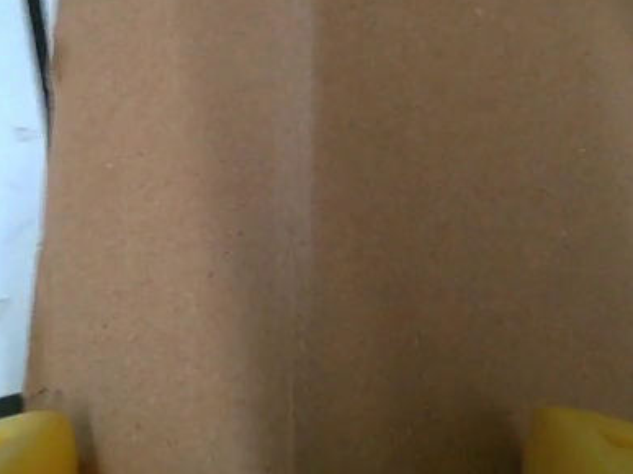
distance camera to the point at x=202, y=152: 11 cm
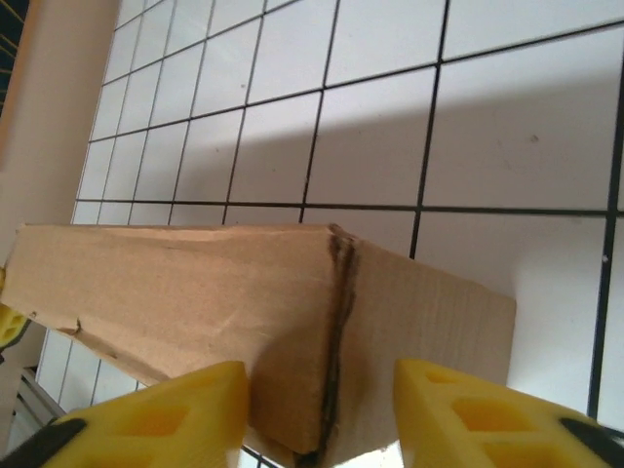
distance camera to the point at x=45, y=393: 58 cm
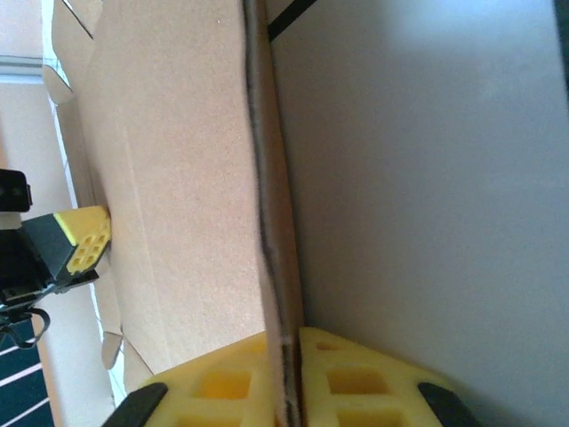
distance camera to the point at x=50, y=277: 31 cm
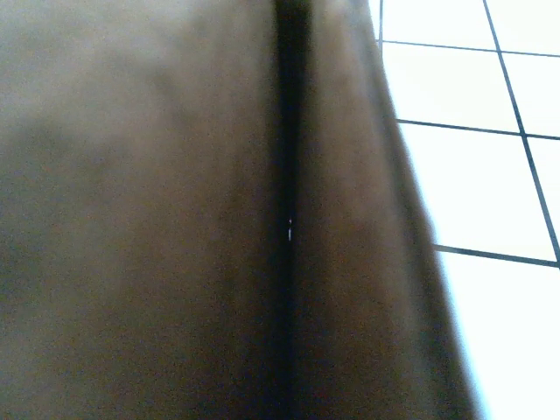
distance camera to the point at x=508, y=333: 17 cm
